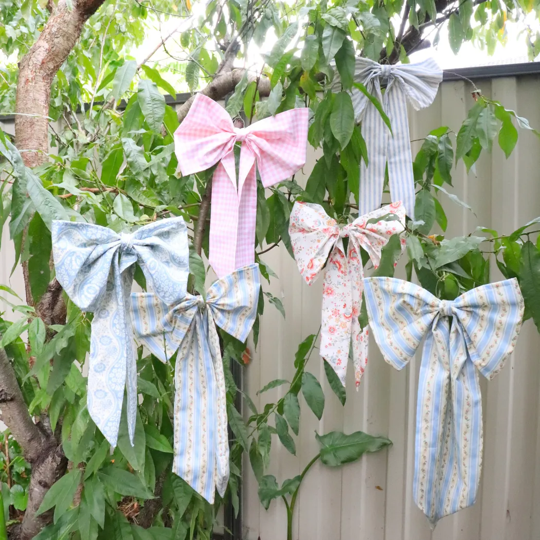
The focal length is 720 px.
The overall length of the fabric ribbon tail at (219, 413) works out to 26.3 cm.
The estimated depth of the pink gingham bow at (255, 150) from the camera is 104.3 cm.
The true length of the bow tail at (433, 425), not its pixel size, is 27.9 cm.
